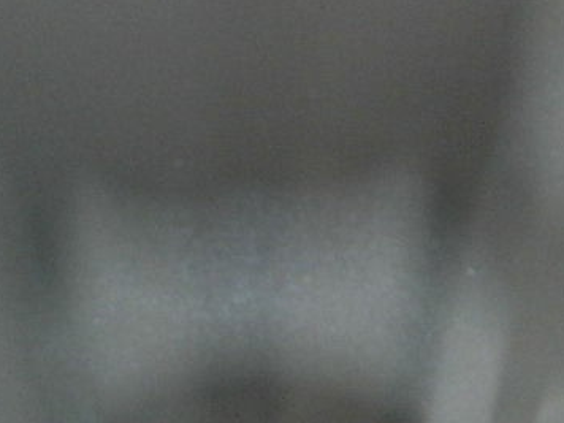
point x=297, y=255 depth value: 4.7 in.
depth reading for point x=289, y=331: 5.1 in.
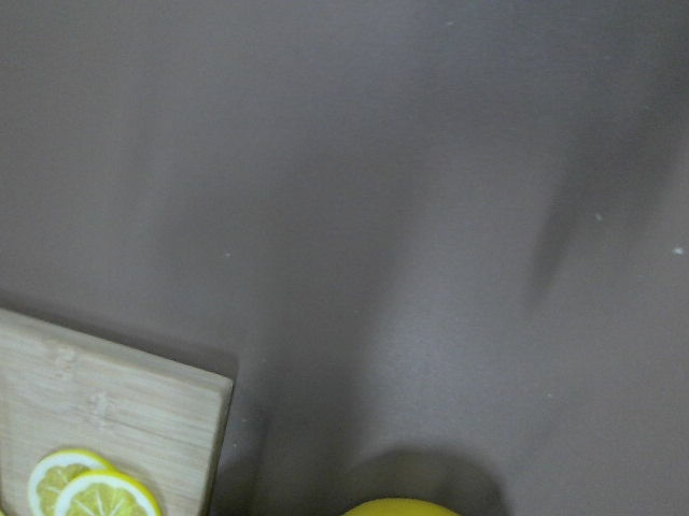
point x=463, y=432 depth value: 9.7 in.
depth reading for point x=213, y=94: 9.1 in.
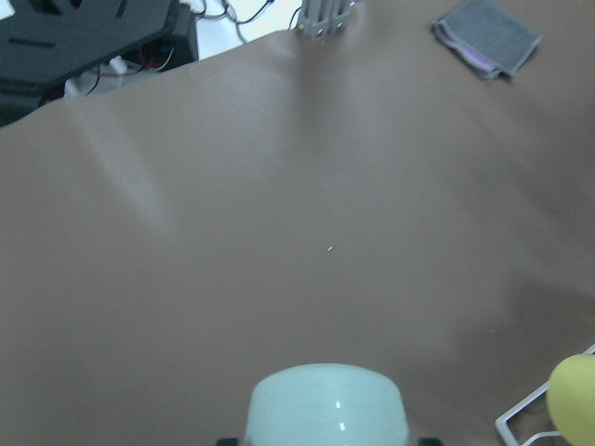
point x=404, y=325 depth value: 17.2 in.
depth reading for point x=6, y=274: 16.1 in.
